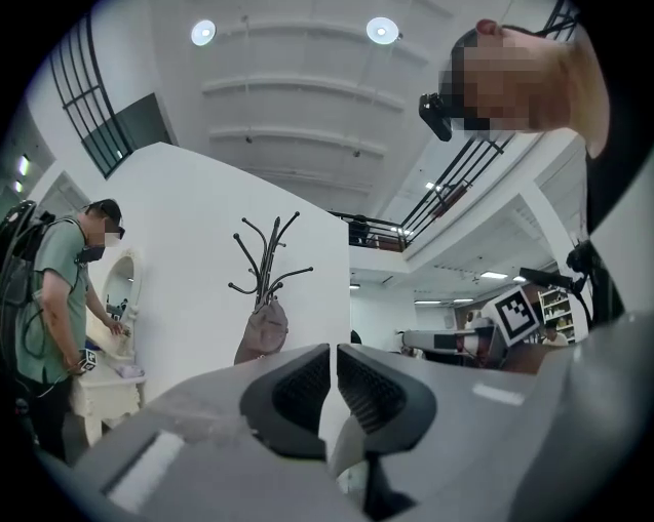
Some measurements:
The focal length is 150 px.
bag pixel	264,328
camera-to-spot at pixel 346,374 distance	9 cm
